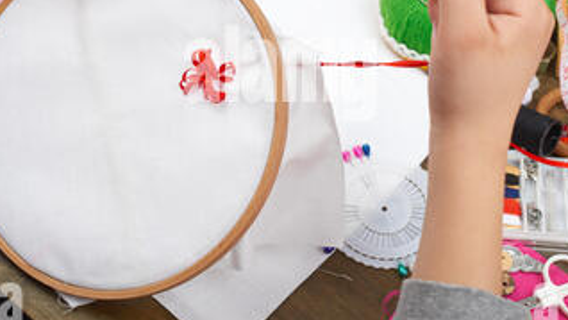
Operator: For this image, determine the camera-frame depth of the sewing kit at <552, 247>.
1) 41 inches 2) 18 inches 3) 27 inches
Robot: 3
